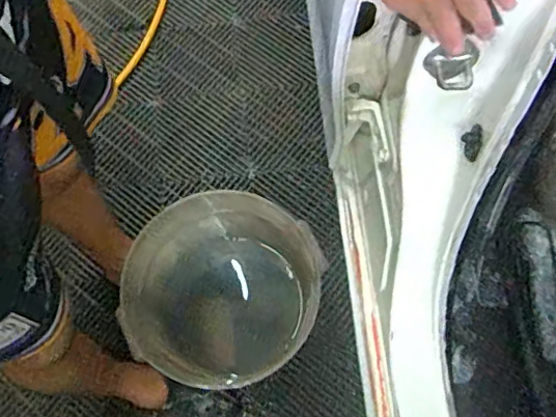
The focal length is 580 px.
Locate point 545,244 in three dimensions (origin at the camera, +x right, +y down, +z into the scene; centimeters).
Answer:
(33.3, 4.5, 71.9)

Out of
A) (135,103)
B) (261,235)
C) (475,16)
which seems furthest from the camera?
(135,103)

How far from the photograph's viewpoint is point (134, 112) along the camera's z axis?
1.331 meters

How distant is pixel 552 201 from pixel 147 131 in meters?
0.924

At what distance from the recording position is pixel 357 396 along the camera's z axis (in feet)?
3.601

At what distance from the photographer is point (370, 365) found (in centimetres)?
86.4

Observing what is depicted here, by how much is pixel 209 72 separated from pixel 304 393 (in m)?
0.751

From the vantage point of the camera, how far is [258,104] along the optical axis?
1322mm

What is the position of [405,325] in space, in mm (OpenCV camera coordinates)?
(173, 159, 788)

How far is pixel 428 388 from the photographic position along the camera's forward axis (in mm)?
792

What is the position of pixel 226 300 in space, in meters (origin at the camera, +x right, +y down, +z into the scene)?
(-0.102, 0.182, 1.143)

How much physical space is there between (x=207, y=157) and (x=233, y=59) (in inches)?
9.82

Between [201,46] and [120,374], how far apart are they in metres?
0.779

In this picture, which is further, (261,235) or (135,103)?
(135,103)

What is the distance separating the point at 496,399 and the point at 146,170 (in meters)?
0.847

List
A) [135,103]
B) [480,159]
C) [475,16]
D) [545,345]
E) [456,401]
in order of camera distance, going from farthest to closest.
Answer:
[135,103] → [456,401] → [545,345] → [480,159] → [475,16]

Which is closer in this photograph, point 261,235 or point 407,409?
point 407,409

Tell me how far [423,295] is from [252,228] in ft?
1.267

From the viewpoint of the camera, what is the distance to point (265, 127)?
1308 millimetres

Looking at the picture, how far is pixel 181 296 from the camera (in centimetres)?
110.1

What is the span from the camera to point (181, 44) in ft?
4.546

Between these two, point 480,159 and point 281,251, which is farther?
point 281,251

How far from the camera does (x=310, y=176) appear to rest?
125.8cm
